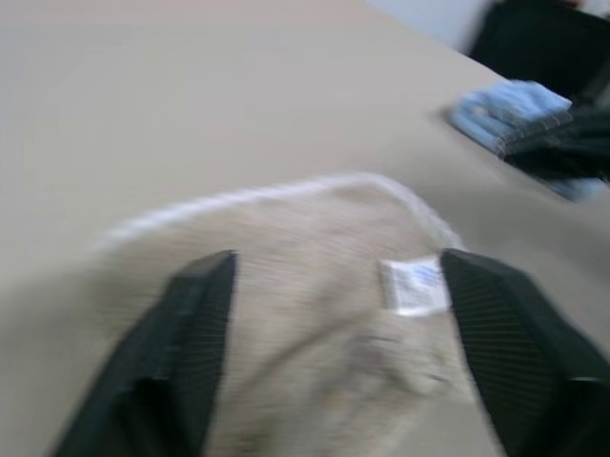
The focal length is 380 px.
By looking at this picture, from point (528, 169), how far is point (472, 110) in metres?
0.251

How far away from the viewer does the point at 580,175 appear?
16.4 centimetres

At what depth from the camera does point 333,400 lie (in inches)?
5.79

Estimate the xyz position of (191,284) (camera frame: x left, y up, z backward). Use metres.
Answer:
(0.024, -0.011, -0.078)

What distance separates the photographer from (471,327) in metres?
0.087

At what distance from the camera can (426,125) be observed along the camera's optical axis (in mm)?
402

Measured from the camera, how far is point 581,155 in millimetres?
158

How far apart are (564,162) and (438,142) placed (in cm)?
22.4

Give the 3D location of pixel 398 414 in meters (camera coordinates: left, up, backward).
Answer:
(-0.037, -0.074, -0.148)

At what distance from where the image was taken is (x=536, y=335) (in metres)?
0.065

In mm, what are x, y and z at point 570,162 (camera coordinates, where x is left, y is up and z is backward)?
(-115, 30, -161)

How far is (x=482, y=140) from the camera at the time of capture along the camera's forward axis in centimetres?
38.4

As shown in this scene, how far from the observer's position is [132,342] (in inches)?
2.54

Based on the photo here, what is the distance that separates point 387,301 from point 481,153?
26.1cm

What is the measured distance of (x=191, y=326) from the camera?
6.7 centimetres

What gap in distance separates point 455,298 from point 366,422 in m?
0.075

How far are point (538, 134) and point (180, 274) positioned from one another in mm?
162
